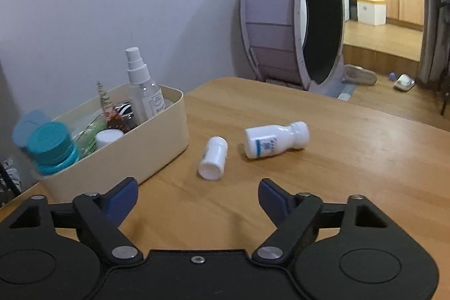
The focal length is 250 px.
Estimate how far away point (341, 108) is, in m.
0.333
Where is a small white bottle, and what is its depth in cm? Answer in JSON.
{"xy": [213, 158], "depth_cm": 25.7}
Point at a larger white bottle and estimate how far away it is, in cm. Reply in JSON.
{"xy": [275, 140], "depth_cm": 26.1}
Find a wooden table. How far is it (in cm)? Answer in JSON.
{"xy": [340, 167], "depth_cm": 23.7}
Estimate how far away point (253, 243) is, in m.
0.189
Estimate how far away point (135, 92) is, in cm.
25.8
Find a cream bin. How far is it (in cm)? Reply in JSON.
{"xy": [155, 141], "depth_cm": 26.5}
